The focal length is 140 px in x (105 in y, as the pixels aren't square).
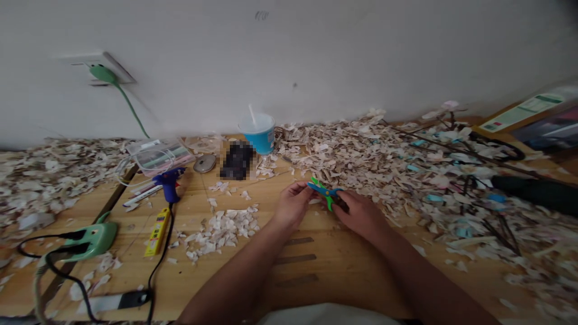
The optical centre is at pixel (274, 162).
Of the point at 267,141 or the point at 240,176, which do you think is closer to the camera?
the point at 267,141

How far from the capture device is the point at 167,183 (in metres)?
0.369

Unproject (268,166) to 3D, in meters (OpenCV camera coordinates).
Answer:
(-0.018, 0.018, 0.437)

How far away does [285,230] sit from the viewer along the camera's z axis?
0.884 feet

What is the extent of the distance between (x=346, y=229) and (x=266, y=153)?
0.331 metres

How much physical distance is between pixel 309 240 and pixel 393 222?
19.6cm

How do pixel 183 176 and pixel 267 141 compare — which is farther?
pixel 183 176

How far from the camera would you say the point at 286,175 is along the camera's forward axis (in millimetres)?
417

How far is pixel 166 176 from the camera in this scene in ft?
1.214

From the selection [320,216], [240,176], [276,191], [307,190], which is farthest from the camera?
[240,176]

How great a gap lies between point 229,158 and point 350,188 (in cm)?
36.1

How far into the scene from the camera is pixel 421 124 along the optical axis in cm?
48.0

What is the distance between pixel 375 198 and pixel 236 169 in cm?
38.5

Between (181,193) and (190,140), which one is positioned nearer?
(181,193)

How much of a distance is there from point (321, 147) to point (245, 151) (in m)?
0.233

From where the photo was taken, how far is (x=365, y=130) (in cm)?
43.8

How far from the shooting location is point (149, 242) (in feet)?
1.081

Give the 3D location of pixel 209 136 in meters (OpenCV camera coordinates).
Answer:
(-0.244, -0.129, 0.543)

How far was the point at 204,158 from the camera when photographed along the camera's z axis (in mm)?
471

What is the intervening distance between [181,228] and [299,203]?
30.7cm

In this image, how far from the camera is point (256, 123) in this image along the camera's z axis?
0.359m

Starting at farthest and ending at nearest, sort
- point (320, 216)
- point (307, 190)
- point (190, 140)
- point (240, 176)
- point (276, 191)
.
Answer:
point (190, 140) > point (240, 176) > point (276, 191) > point (320, 216) > point (307, 190)

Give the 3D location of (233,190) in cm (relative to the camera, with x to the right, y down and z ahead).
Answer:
(-11.3, 10.5, 40.0)
